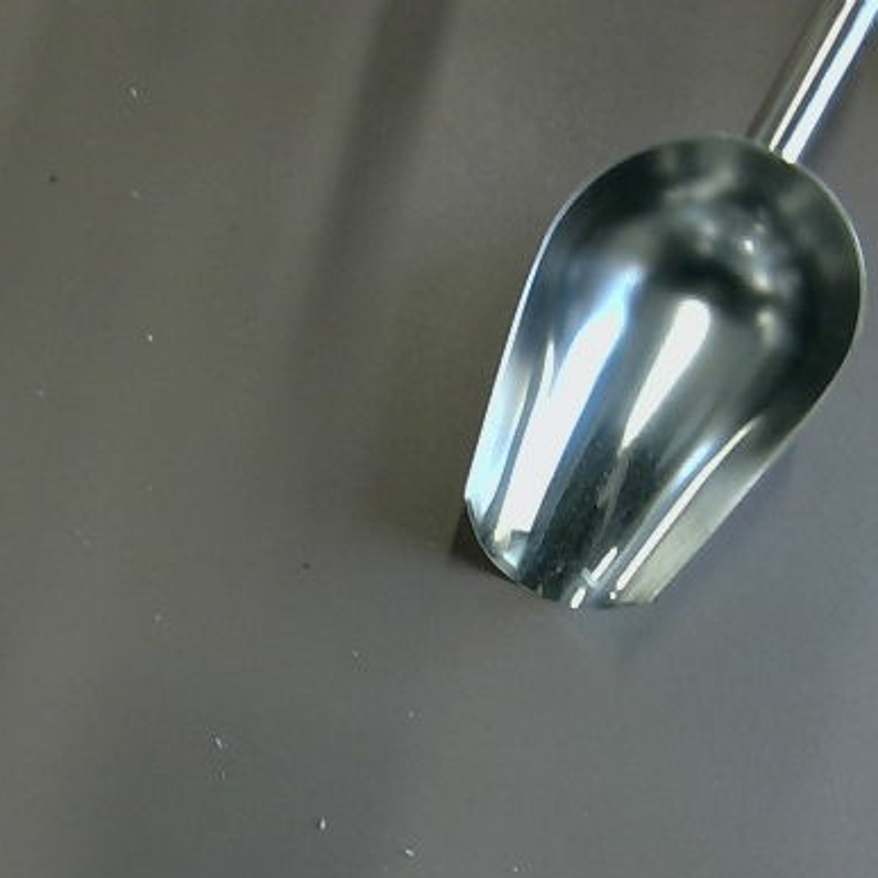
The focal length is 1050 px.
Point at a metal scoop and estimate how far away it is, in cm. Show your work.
Location: (686, 318)
Endpoints: (504, 570), (837, 94)
Size in the image = sqrt((837 - 504)**2 + (570 - 94)**2) = 581 px
True size ~ 17.7 cm
Distance = focal length * true size / size in the image = 1050 * 17.7 / 581 = 32.0 cm
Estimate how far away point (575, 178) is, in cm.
36.7
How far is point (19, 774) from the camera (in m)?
0.346
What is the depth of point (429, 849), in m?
0.335
